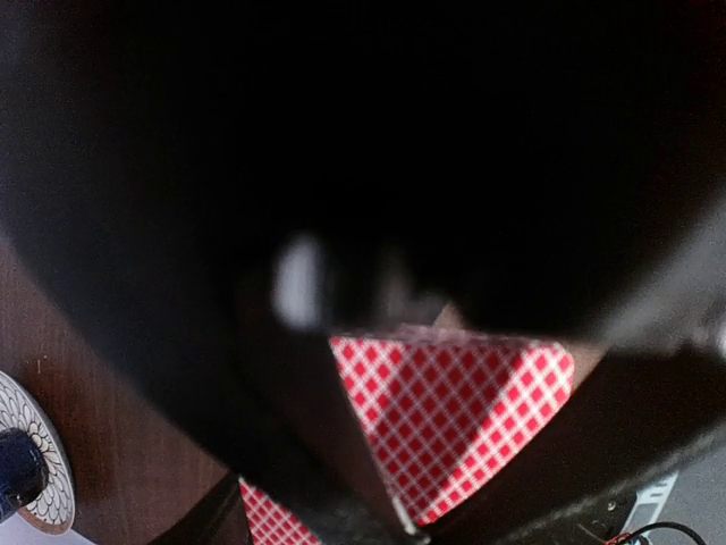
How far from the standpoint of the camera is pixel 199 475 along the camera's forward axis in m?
0.28

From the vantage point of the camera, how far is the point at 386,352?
0.06 metres

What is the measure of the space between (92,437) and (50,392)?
0.233ft

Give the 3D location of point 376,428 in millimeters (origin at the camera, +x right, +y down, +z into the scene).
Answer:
(1, 25, 63)

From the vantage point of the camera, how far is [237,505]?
6.9 cm

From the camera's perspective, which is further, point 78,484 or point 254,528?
point 78,484

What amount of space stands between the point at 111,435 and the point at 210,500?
0.33 metres

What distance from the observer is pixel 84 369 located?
28.7 centimetres

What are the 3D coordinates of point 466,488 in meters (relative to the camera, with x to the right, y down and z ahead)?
(0.017, 0.038, 0.062)

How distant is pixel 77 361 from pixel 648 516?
572 millimetres

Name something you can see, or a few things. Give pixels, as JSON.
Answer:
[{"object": "dark cup", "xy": [17, 471]}, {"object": "patterned plate", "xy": [51, 500]}]

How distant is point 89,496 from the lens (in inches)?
11.72

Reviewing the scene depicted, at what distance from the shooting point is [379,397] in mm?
62

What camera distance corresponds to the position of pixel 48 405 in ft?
0.96

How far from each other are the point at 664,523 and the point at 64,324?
0.60 metres

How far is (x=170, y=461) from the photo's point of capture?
285mm

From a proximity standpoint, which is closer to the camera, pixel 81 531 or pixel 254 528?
pixel 254 528

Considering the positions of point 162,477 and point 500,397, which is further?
point 162,477
